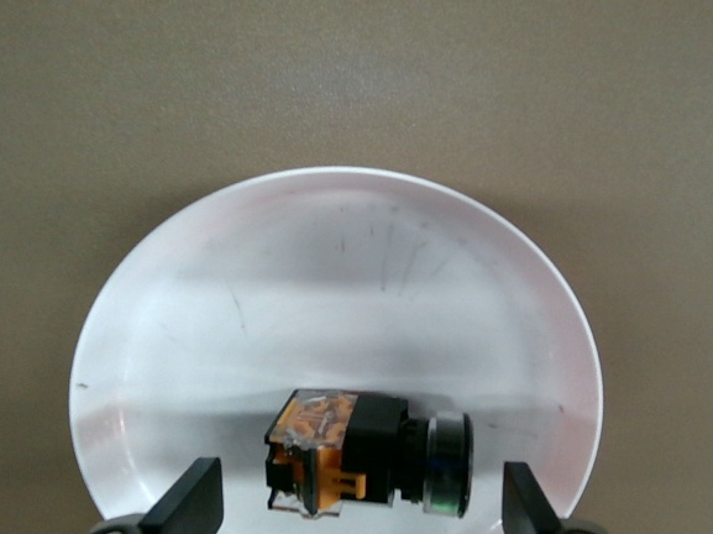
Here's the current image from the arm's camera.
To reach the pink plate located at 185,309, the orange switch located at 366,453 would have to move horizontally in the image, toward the left.
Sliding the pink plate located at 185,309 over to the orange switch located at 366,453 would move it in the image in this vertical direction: down.
